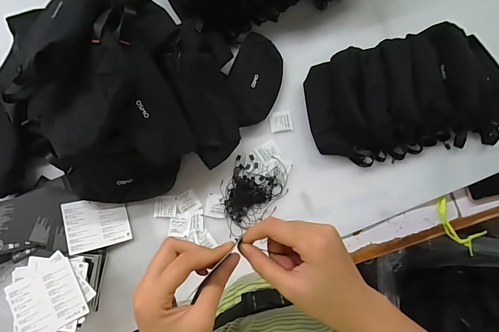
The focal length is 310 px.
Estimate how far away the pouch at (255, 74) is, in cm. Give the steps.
Edge pixels: (271, 41), (239, 126)
Real size ~ 17.3 cm
Apparent size = sqrt((271 - 239)**2 + (126 - 41)**2) = 91 px
Distance from the camera = focal length * real size / apparent size = 310 * 17.3 / 91 = 58.9 cm
